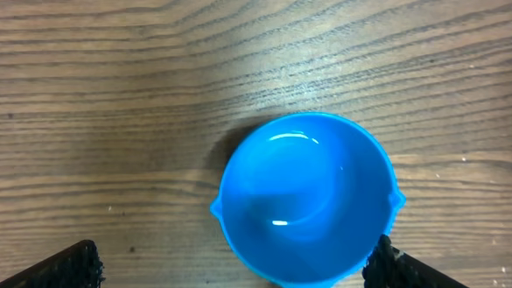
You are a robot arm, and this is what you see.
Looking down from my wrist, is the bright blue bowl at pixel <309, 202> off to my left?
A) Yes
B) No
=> B)
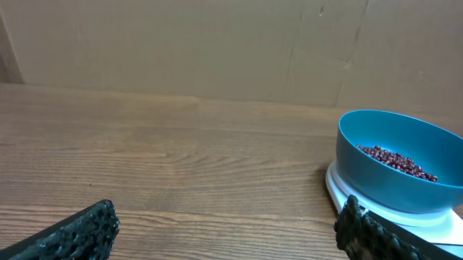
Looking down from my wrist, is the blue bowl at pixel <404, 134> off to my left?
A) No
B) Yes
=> A)
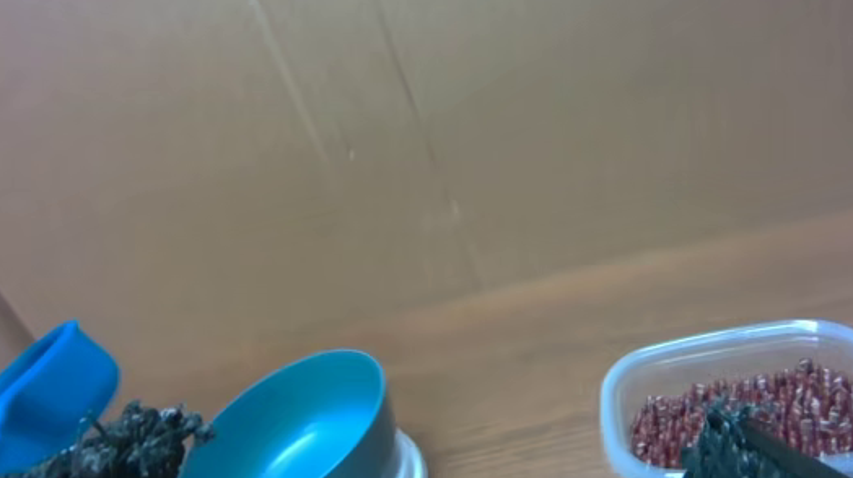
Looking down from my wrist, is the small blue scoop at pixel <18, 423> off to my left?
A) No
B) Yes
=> B)
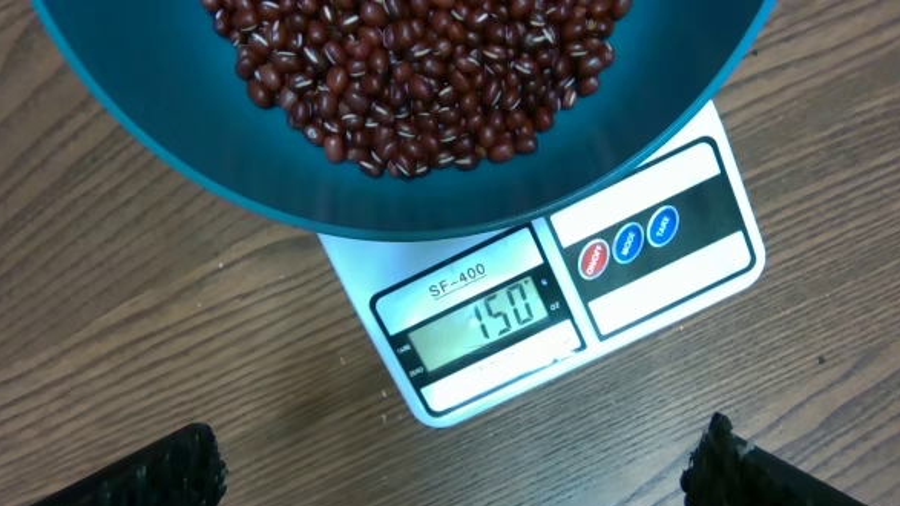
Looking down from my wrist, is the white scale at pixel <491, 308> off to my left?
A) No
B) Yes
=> A)
